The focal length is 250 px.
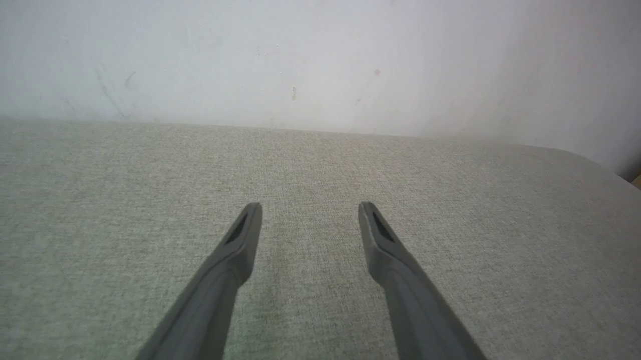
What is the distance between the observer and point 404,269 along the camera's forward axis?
7.2 cm

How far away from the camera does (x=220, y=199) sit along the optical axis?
6.58 inches

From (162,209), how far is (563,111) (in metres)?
0.72

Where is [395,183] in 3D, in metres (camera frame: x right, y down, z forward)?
(0.067, -0.006, 0.217)

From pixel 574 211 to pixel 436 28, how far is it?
296 mm

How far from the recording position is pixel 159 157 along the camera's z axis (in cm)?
19.6

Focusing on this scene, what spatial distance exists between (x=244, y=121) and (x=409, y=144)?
266mm

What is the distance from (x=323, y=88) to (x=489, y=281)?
341mm

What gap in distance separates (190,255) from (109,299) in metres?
0.04

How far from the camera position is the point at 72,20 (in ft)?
0.91

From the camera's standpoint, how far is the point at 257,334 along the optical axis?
10.8 centimetres

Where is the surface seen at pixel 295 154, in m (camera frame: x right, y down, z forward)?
(-0.023, -0.034, 0.230)

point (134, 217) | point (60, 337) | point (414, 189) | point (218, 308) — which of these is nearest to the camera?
point (218, 308)

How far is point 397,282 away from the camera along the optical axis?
71 mm

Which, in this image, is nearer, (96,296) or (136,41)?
(96,296)

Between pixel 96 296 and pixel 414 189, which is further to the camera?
pixel 414 189

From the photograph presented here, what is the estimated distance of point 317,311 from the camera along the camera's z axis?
0.12 m

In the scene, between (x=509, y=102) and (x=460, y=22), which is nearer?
(x=460, y=22)

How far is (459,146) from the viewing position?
31.0 cm

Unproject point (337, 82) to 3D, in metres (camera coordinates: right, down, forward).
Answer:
(0.027, -0.172, 0.385)

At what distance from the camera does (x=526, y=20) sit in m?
0.36

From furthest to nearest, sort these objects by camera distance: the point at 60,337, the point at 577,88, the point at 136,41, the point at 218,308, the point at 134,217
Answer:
1. the point at 577,88
2. the point at 136,41
3. the point at 134,217
4. the point at 60,337
5. the point at 218,308

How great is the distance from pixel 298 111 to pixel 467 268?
342 millimetres
